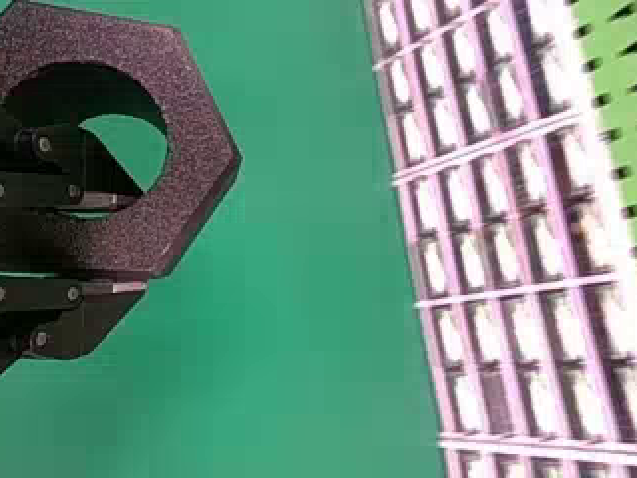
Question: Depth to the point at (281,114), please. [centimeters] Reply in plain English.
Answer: The range from the camera to the point at (281,114) is 44.2 centimeters.

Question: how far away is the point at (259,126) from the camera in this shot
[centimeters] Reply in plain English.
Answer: The point at (259,126) sits 41.7 centimeters from the camera.

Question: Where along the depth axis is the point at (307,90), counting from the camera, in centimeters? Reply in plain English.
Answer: The point at (307,90) appears at a camera distance of 48.0 centimeters.

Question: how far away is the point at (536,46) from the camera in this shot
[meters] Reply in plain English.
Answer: The distance from the camera to the point at (536,46) is 0.460 meters.

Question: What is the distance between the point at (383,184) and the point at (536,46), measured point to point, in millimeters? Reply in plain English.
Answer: The distance of the point at (383,184) from the point at (536,46) is about 223 millimeters.

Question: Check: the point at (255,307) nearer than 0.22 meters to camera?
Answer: no

